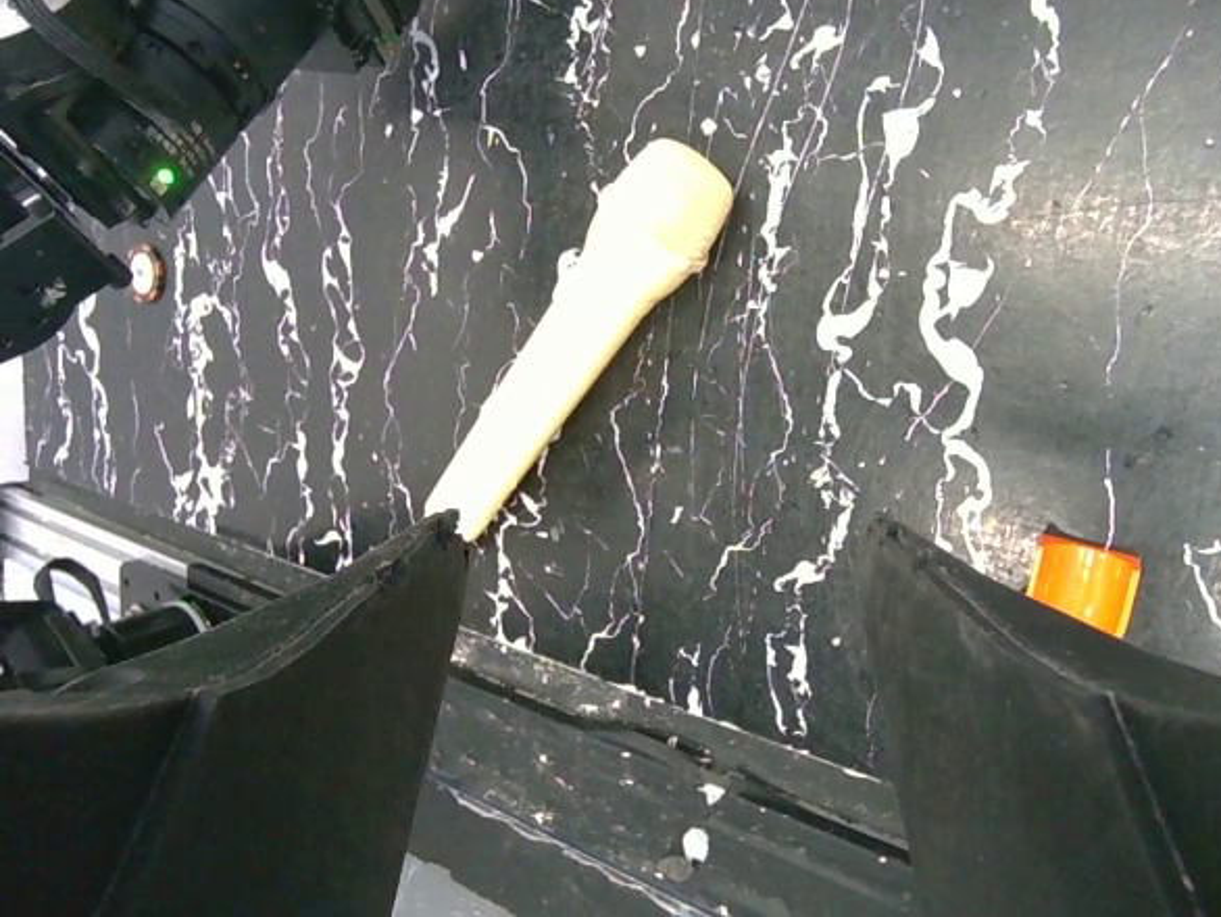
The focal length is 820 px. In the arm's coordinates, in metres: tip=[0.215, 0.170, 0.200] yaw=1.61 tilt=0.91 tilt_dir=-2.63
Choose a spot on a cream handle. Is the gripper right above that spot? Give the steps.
Cream handle: pixel (586, 344)
Spot straight below the gripper: (911, 443)
Offset right in the picture ≈ -0.126 m
Offset up in the picture ≈ 0.037 m
Picture right, in the arm's axes = (cos(yaw), sin(yaw)) = (cos(1.61), sin(1.61)) = (-0.039, 0.999)
Picture up, in the arm's axes = (-sin(yaw), cos(yaw)) = (-0.999, -0.039)
Move = offset right × picture right + offset up × picture up = -0.126 × (-0.039, 0.999) + 0.037 × (-0.999, -0.039) = (-0.032, -0.127) m
Goal = tip + move = (0.215, 0.170) + (-0.032, -0.127) = (0.183, 0.043) m
Length of the move = √((-0.032)² + (-0.127)²) = 0.131 m
Lined up (within 0.02 m)? 0.131 ≥ 0.02, so no
